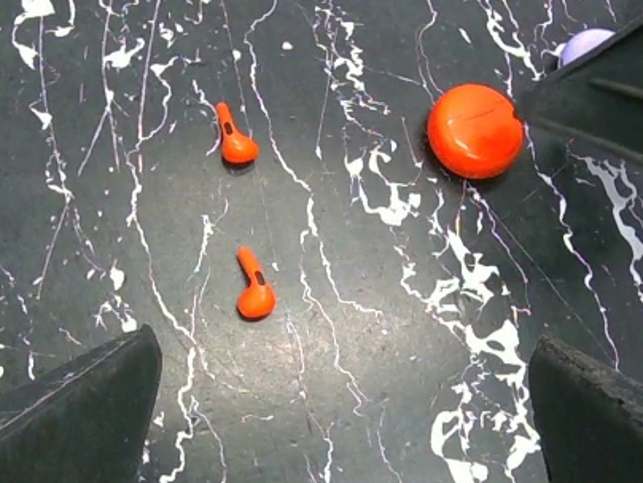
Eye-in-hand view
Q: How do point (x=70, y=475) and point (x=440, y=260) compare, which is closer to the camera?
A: point (x=70, y=475)
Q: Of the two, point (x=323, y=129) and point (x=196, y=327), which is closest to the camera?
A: point (x=196, y=327)
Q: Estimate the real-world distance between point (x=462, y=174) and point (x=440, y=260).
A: approx. 0.045 m
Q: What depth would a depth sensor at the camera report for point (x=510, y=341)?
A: approx. 0.299 m
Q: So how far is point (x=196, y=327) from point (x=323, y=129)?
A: approx. 0.117 m
